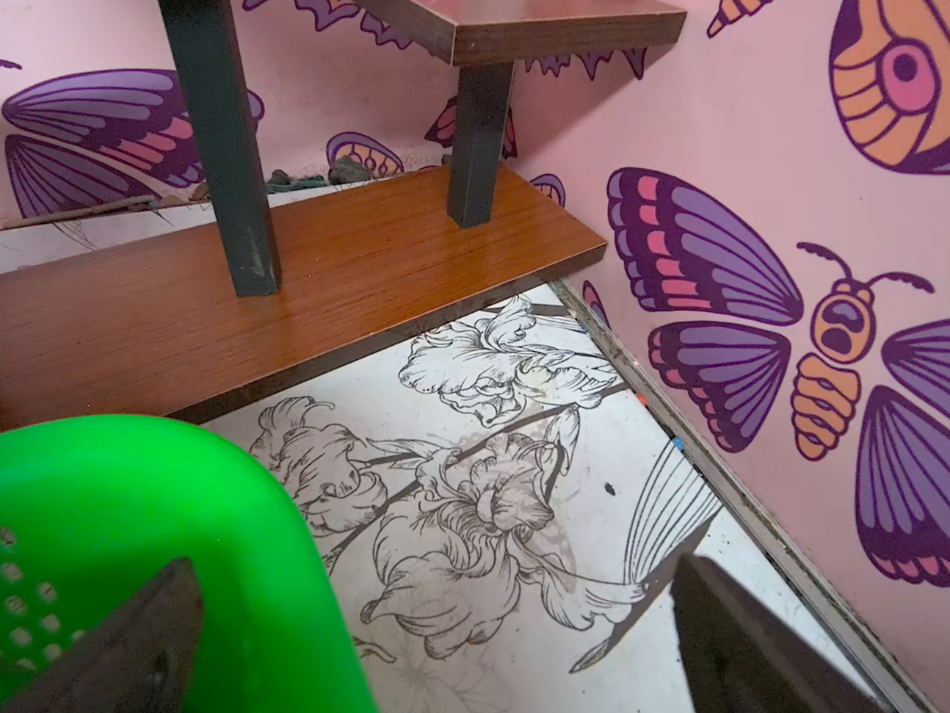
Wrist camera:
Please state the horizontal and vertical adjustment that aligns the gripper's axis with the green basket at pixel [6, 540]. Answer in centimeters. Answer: The sideways and vertical offset from the gripper's axis to the green basket at pixel [6, 540] is 11.6 cm left and 2.3 cm down.
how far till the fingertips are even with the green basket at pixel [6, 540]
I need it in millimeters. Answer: 29 mm along the approach axis.
